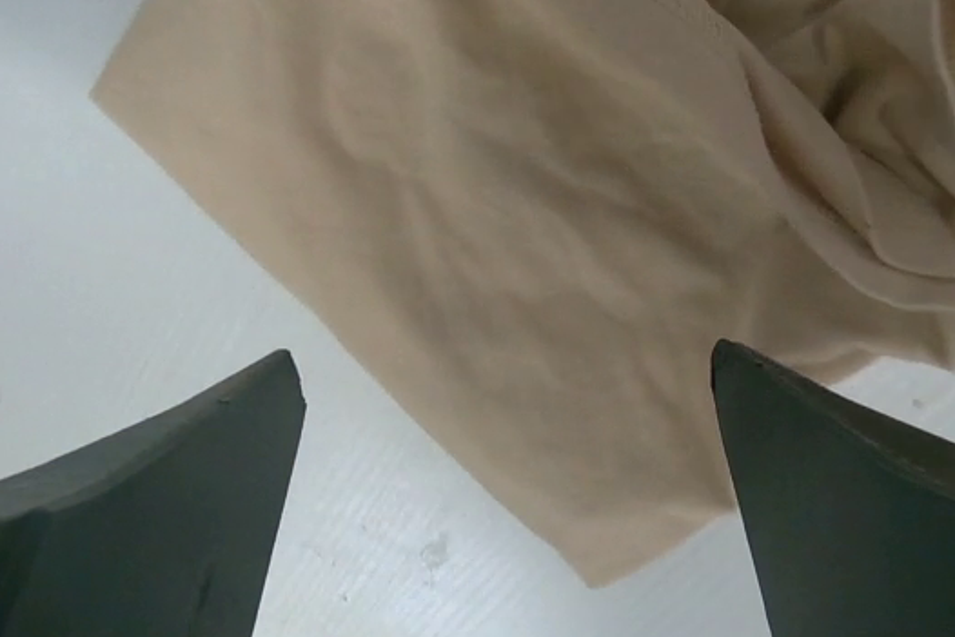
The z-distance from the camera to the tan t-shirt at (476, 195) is 237 millimetres.
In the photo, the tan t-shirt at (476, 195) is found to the left of the gripper.
